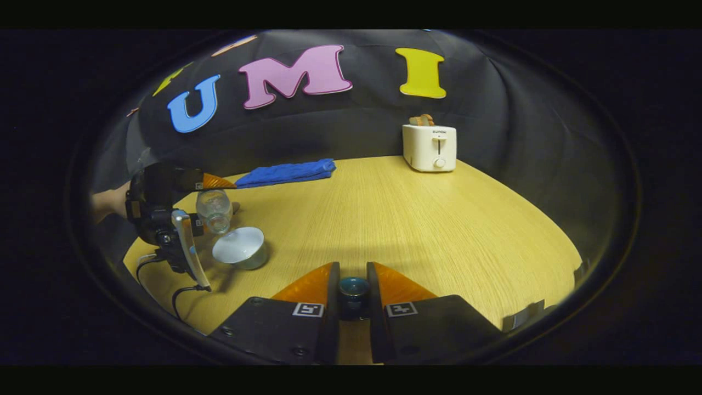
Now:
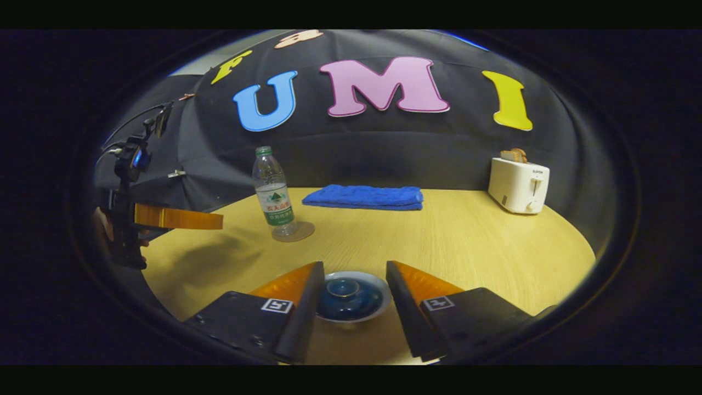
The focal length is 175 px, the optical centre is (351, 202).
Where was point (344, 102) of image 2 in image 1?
[256, 95]
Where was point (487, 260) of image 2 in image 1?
[377, 212]
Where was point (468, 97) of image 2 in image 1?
[374, 74]
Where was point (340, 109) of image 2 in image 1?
[254, 102]
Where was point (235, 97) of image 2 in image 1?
[168, 105]
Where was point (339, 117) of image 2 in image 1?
[253, 109]
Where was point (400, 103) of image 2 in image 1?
[305, 89]
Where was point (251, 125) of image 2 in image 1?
[182, 127]
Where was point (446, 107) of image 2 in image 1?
[349, 86]
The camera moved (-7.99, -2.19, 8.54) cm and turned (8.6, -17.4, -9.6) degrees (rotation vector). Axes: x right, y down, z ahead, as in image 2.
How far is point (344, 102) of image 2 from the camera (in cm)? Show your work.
In image 1: (256, 95)
Lens distortion: too large to triangulate
Depth ≈ 47.6 cm
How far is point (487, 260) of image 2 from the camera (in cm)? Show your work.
In image 1: (377, 212)
Lens distortion: too large to triangulate
Depth ≈ 19.7 cm
